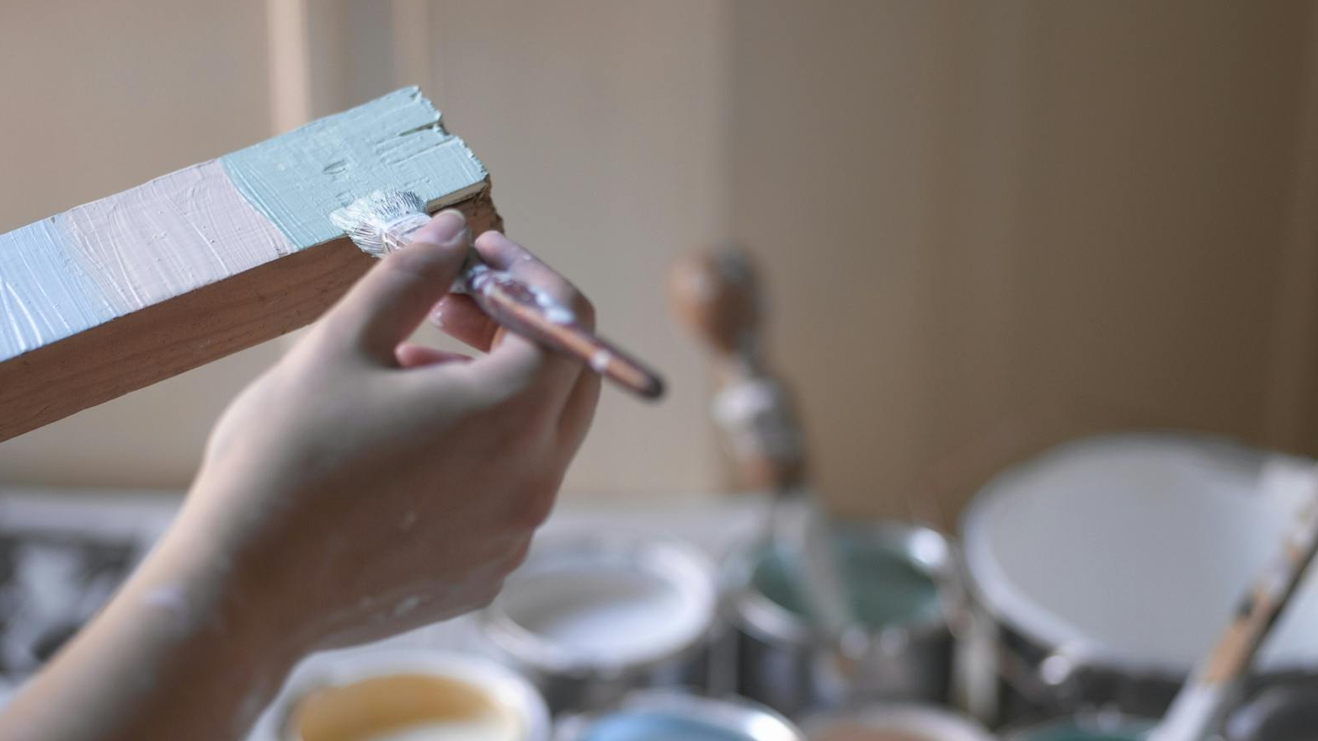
1. Tell me the distance between the camera and the paintbrush located at 1241,632. [centimetres] Tell me briefly.
I'd say 79.1 centimeters.
